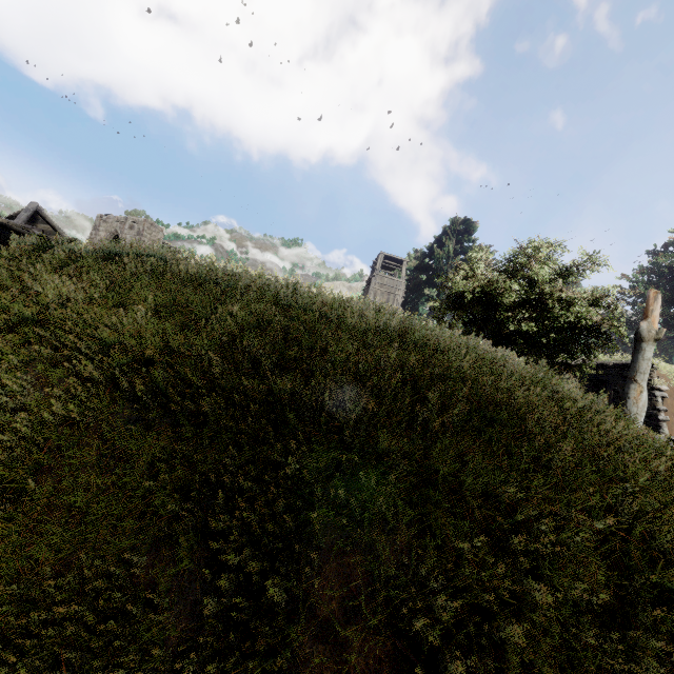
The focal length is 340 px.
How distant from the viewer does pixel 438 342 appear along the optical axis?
2854 mm

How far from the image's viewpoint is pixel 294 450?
1.75 metres

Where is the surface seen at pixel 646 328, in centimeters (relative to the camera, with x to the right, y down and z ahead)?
(920, -27, 1003)

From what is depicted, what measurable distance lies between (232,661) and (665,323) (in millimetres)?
31233

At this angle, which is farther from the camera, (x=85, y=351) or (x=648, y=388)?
(x=648, y=388)

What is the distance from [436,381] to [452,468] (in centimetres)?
53

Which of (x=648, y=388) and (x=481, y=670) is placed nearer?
(x=481, y=670)

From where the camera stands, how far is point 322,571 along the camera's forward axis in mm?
1497

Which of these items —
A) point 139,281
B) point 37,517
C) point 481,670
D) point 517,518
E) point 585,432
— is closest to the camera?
point 481,670

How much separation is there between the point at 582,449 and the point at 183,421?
2.31 m

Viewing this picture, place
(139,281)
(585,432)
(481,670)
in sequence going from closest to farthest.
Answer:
(481,670) < (585,432) < (139,281)

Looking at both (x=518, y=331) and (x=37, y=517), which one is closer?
(x=37, y=517)

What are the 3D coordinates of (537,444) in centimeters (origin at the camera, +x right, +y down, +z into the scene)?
(110, 59, 185)

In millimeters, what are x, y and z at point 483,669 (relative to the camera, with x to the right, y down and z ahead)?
(567, 1283, 1302)

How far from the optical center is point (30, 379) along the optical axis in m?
2.26

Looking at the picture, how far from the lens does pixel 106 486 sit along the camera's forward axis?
1788 mm

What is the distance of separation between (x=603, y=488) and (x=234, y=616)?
1.83 meters

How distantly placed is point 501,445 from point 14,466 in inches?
106

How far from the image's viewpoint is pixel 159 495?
5.48ft

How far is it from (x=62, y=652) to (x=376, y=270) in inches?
1302

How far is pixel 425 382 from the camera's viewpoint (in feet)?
7.41

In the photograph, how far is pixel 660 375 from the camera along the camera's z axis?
12609 mm

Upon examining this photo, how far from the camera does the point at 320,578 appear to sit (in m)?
1.48
